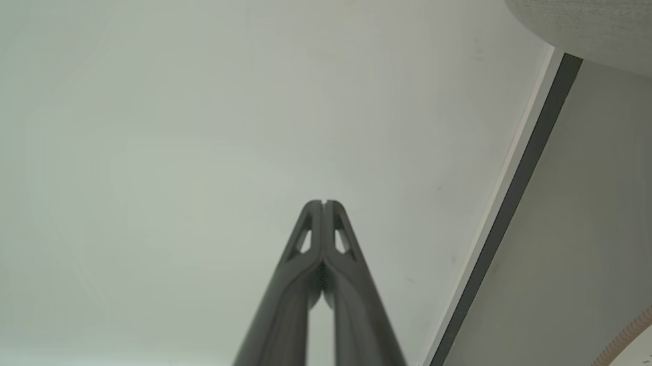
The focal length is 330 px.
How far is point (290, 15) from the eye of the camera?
538 mm

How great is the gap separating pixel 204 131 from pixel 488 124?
55.3 cm

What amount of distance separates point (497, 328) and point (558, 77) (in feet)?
1.900

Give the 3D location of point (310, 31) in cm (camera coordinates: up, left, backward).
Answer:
(25.4, 2.6, -55.1)

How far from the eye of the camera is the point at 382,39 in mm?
562

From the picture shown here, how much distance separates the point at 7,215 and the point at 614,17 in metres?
1.022

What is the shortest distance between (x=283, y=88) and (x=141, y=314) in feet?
2.357

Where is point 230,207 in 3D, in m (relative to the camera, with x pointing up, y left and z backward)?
(-0.053, 0.208, -0.712)

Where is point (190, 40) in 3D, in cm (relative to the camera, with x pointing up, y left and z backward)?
(23.8, 22.5, -54.7)

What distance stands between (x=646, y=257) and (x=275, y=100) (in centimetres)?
63.6

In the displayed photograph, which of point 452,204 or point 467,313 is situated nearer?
point 452,204

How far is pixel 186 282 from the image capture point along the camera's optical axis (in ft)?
2.668

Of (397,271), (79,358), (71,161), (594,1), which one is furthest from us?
(79,358)

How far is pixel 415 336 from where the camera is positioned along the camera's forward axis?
0.966 metres

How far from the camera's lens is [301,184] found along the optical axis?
0.692m

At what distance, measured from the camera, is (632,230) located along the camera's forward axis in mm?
480

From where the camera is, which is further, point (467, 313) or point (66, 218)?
point (467, 313)

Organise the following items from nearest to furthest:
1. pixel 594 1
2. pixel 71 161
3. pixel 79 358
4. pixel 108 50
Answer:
pixel 594 1
pixel 108 50
pixel 71 161
pixel 79 358

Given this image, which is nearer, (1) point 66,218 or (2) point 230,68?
(2) point 230,68

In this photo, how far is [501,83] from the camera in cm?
60.7

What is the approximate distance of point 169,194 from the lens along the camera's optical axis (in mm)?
686

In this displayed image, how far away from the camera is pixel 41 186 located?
0.659 m

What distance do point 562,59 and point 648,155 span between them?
8.72 inches
